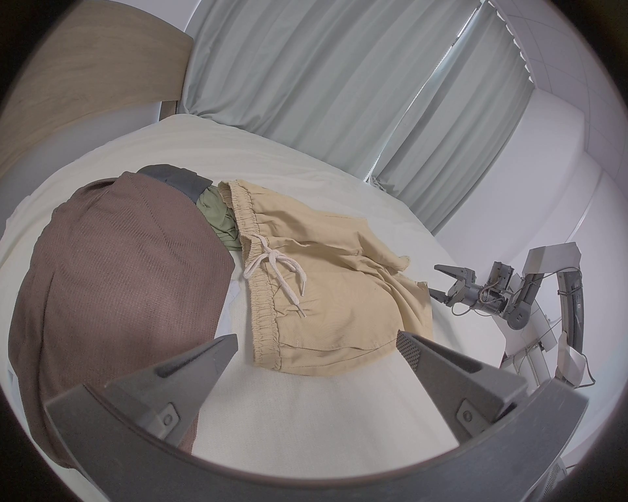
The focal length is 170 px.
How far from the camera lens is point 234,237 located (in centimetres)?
25.5

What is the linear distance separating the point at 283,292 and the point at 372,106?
130.4 cm

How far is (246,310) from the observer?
0.200 meters

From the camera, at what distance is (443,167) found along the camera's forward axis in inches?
51.24

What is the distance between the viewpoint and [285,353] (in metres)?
0.171

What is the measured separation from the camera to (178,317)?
13.2 cm

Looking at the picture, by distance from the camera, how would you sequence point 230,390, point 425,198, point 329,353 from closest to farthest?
point 230,390 → point 329,353 → point 425,198

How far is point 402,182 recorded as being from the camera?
54.58 inches

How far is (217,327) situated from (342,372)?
0.159 meters

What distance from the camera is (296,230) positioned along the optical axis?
25.9 cm

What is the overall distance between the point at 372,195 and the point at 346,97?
672 millimetres

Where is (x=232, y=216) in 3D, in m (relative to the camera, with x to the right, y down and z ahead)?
(-0.132, -0.057, 0.255)

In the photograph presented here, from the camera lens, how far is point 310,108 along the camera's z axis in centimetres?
86.9

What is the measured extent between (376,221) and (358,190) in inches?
14.08

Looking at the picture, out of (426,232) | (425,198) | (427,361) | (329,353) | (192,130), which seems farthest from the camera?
(425,198)

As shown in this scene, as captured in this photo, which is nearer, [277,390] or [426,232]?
[277,390]

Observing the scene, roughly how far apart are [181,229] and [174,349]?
148 millimetres

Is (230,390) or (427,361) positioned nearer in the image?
(427,361)

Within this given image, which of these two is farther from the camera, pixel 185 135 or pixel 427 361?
pixel 185 135

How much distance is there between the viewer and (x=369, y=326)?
260mm

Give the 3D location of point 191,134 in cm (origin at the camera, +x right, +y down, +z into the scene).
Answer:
(-48.4, -46.6, 49.5)

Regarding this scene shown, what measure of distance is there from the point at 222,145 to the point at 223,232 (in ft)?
1.655

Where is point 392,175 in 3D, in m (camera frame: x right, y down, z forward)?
(0.672, -0.651, 1.307)
